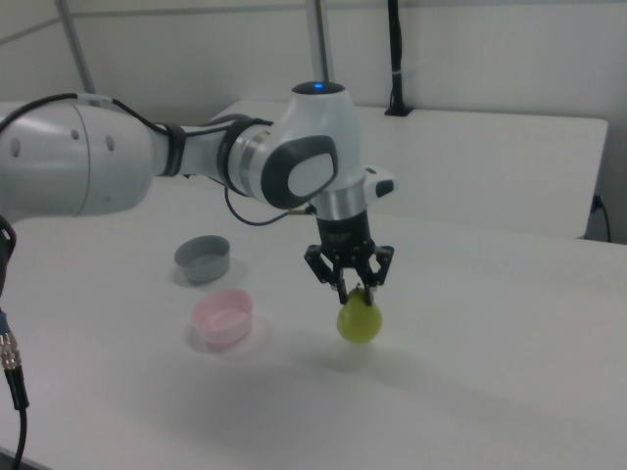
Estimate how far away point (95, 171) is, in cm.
54.7
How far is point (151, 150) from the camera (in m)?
0.60
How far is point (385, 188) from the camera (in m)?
0.84
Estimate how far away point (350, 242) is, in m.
0.84
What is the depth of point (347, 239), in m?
0.84
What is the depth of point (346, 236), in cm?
83.9
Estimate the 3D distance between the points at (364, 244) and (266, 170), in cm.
22.8
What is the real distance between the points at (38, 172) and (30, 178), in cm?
0.8
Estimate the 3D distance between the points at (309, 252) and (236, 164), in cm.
22.3
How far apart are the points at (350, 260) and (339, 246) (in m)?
0.05
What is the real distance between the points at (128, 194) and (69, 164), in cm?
6.6
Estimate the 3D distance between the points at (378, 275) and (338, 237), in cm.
9.9
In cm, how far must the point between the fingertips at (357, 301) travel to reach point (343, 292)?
2.7
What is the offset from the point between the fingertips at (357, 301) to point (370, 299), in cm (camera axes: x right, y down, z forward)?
2.0, -0.5, -1.9
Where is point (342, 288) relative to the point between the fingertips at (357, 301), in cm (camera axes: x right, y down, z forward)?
-2.4, -2.1, -1.1
